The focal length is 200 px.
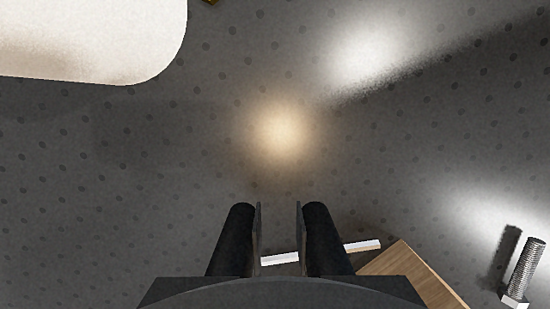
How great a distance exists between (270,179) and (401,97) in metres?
0.09

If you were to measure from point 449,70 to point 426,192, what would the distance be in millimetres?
71

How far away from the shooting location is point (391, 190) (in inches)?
4.83

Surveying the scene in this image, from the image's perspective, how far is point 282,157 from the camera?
0.378 feet

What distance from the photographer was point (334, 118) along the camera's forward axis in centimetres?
11.0

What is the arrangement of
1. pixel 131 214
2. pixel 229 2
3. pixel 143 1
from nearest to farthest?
pixel 143 1 → pixel 229 2 → pixel 131 214

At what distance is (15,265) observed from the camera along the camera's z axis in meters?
0.13

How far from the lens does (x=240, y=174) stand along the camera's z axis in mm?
118

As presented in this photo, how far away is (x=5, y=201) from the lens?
0.12 m

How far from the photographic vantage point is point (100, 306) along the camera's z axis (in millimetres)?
144

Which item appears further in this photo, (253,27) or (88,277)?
(88,277)

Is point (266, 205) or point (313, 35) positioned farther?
point (266, 205)

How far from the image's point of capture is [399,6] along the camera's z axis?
95 millimetres

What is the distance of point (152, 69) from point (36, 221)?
0.13 meters

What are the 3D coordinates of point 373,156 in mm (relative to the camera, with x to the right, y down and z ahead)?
(58, 1, 116)

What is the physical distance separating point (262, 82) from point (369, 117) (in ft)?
0.20

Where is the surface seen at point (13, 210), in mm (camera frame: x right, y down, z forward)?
(-162, 35, 121)
